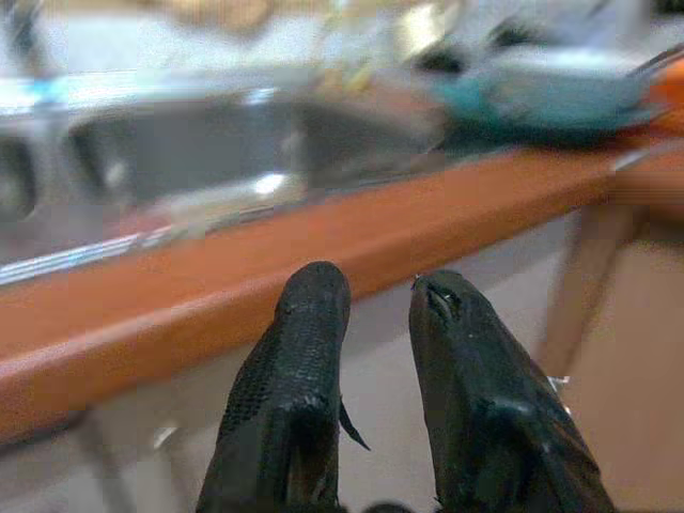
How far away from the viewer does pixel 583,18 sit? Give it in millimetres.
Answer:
That's 761 millimetres.
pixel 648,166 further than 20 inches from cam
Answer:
No
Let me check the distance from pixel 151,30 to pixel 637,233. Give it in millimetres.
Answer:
I get 678 millimetres.
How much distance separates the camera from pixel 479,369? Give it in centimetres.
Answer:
6.3 centimetres.
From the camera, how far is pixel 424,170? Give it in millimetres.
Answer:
Close to 356 millimetres.
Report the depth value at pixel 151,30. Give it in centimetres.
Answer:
That's 62.5 centimetres.
